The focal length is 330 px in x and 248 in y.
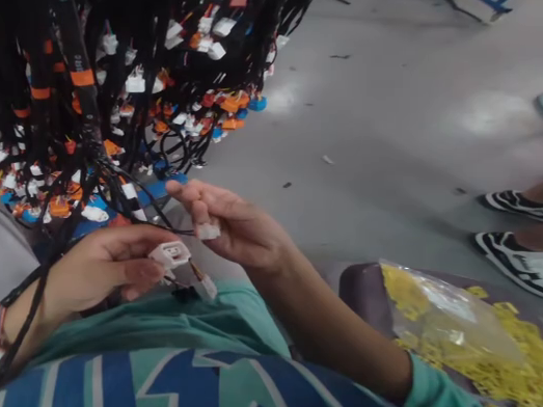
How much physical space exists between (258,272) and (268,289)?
2.2cm

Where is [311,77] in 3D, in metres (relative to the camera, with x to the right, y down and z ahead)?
(0.208, -0.832, 1.793)

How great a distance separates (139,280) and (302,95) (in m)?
1.688

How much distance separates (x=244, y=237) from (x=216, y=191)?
0.057 metres

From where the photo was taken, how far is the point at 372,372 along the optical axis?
1.073ft

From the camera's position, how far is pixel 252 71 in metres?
0.539

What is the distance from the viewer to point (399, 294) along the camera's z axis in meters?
0.696

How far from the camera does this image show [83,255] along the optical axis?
0.731 ft

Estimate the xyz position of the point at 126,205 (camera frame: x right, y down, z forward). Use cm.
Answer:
(-14.1, 0.9, 32.7)

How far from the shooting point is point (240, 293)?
45.4 centimetres

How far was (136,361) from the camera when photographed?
0.662ft

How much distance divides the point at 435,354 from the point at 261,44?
25.29 inches

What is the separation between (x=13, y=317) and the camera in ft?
0.698

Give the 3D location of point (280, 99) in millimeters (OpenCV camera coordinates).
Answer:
(59, -647, 1664)

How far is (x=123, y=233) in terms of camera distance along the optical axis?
23.3cm

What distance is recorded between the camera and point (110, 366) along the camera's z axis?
0.191 m
